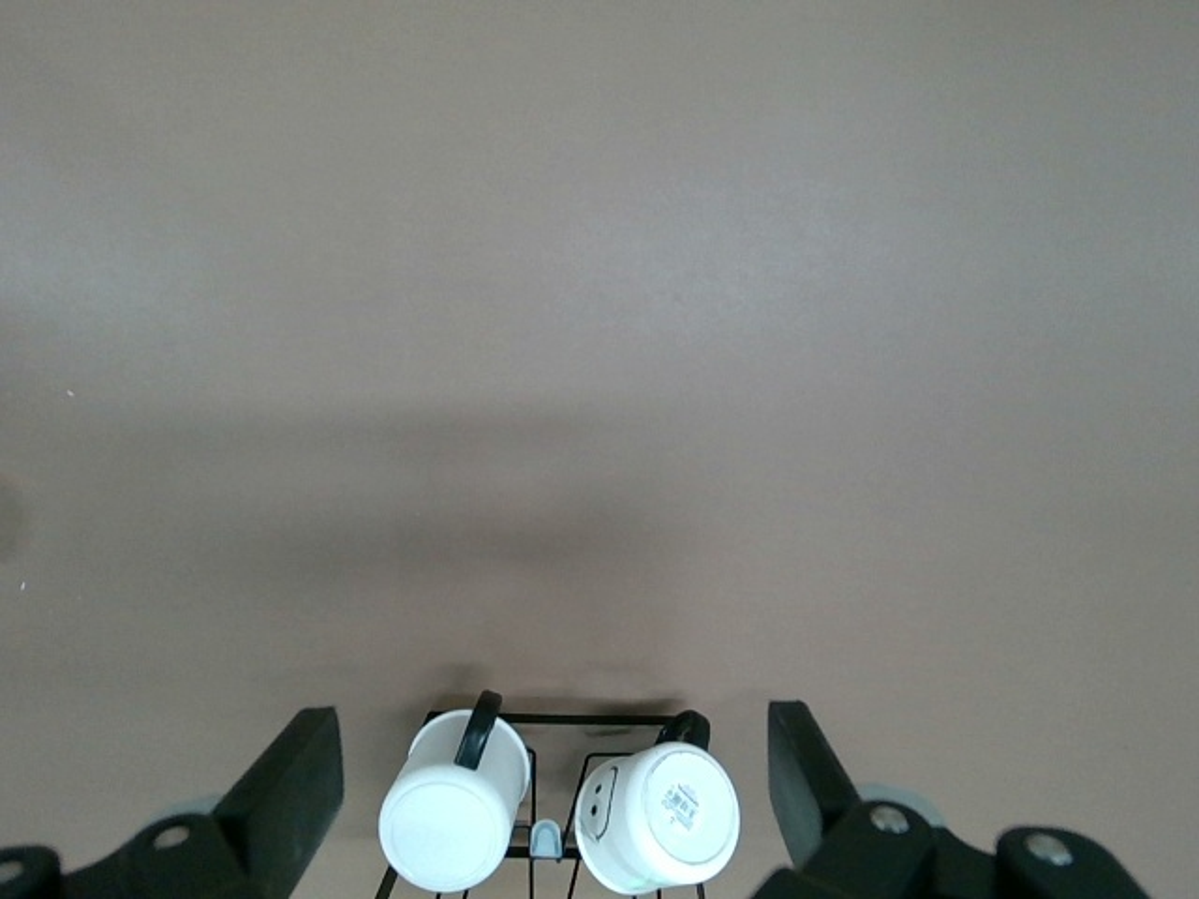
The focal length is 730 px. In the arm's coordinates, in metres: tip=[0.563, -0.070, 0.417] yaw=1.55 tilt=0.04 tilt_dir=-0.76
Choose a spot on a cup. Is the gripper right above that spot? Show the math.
Cup: at (446, 815)
Spot straight below the gripper: (599, 451)
Gap right in the image ≈ -0.101 m
Gap up in the image ≈ -0.227 m
Image right, in the arm's axes = (cos(yaw), sin(yaw)) = (cos(1.55), sin(1.55)) = (0.021, 1.000)
Image up, in the arm's axes = (-sin(yaw), cos(yaw)) = (-1.000, 0.021)
Move = gap right × image right + gap up × image up = -0.101 × (0.021, 1.000) + (-0.227) × (-1.000, 0.021) = (0.225, -0.106) m
Target = tip + move = (0.563, -0.070) + (0.225, -0.106) = (0.788, -0.176) m
Length of the move = √(0.225² + (-0.106)²) = 0.249 m
Lined up (within 0.02 m)? 0.249 ≥ 0.02, so no
